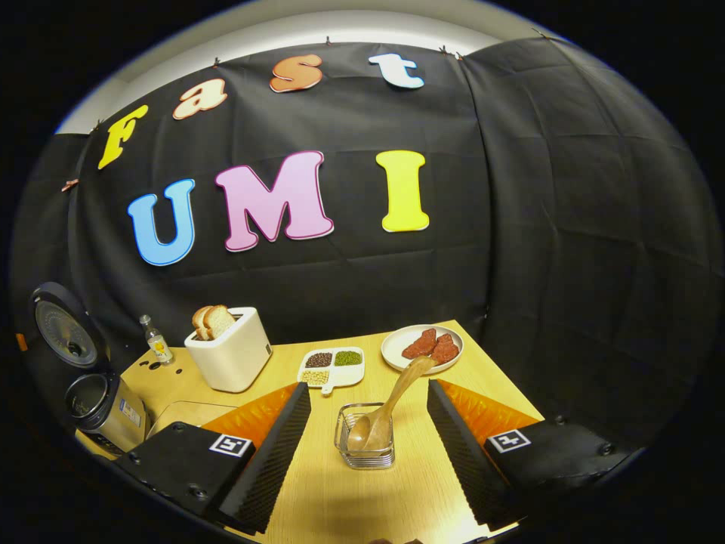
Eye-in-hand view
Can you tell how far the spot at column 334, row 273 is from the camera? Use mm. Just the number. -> 783
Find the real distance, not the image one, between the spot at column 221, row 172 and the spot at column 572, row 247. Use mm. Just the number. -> 1200
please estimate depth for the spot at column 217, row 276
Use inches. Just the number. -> 27.9
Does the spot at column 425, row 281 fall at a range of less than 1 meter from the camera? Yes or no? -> yes
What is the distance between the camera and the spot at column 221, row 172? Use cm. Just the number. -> 63.7
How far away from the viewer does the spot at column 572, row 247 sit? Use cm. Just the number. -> 57.1
